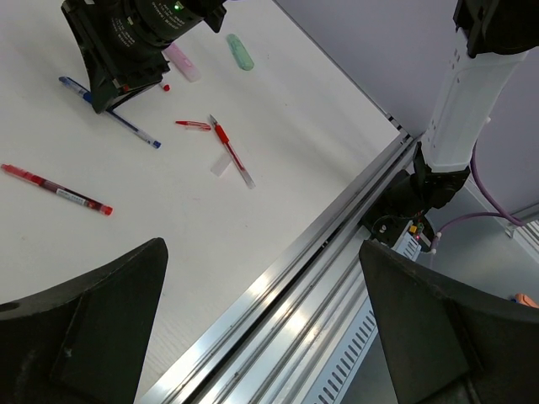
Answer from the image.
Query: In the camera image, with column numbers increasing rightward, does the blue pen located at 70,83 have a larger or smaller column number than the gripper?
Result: smaller
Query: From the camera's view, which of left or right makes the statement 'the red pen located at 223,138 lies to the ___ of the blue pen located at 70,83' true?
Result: right
